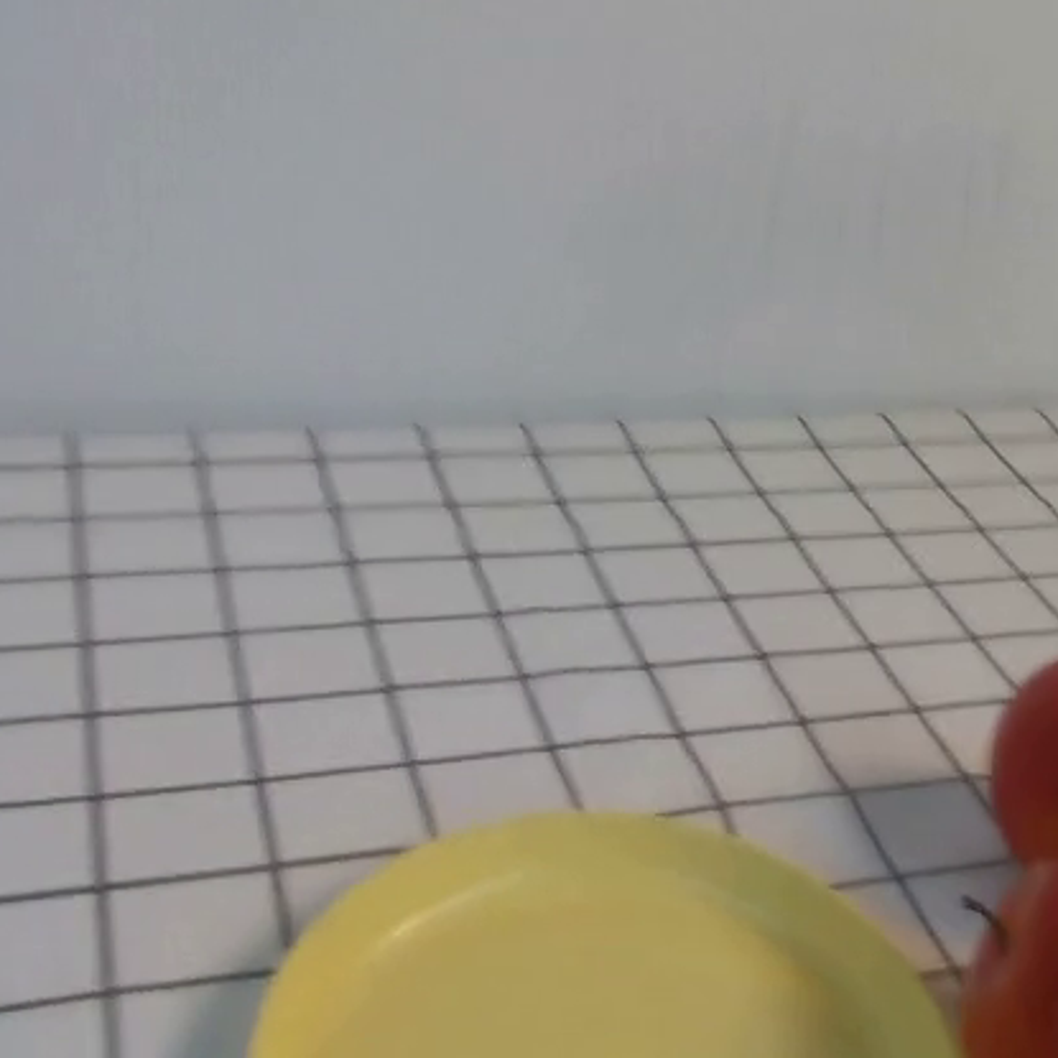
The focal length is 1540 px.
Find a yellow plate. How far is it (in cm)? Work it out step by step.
Location: (544, 936)
Edges: (304, 935), (880, 935)
Apparent span = 880 - 304 = 576 px
Actual span ≈ 16.6 cm
Distance from the camera = focal length · actual span / apparent span = 1540 · 16.6 / 576 = 44.4 cm
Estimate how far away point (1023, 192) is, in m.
0.77
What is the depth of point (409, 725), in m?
0.54
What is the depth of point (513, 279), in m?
0.69
